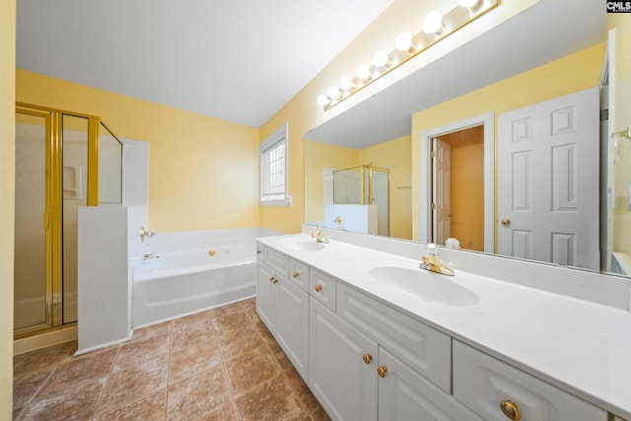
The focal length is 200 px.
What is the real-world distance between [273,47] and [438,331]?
2.10 metres

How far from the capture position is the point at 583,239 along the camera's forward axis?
719mm

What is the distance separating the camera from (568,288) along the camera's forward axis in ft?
2.29

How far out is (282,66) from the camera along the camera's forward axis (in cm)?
187

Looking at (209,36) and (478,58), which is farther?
(209,36)

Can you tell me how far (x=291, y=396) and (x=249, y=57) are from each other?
249 centimetres

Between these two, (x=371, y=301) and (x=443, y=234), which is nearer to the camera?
(x=371, y=301)

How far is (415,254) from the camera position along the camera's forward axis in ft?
3.76

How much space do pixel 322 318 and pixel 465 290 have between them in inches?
24.9

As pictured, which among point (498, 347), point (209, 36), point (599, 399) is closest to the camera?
point (599, 399)

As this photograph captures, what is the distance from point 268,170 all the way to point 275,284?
1967 millimetres

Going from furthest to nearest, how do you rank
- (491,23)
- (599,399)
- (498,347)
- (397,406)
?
(491,23) → (397,406) → (498,347) → (599,399)

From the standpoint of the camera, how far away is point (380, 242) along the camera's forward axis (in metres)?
1.36

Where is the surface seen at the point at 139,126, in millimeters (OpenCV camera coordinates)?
(-2097, -999, 2416)

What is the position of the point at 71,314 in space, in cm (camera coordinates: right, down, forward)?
(-203, 86, 169)

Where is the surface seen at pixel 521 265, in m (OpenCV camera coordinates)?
(0.81, 0.22, 0.80)

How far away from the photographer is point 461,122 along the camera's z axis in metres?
1.00

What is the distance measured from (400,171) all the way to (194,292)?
2.19 m

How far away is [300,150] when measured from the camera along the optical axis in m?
2.29

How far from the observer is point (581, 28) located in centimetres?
71

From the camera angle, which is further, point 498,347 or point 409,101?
point 409,101

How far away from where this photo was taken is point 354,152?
161 cm

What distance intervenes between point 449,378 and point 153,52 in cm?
271
